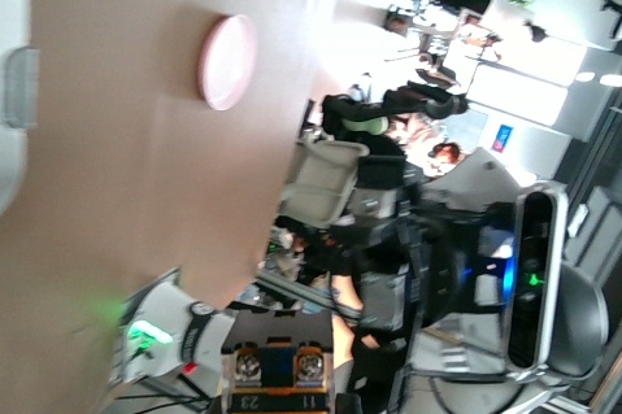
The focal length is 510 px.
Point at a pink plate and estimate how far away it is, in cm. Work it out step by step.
Position in the image: (229, 61)
Edge pixels: (217, 109), (236, 15)
Size in the image = sqrt((236 - 217)**2 + (109 - 15)**2) = 96 px
True size ~ 18.0 cm
Distance from the camera = focal length * true size / size in the image = 510 * 18.0 / 96 = 95.6 cm
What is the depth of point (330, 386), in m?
0.13
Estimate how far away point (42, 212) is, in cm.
66.3
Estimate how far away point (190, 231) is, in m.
1.12
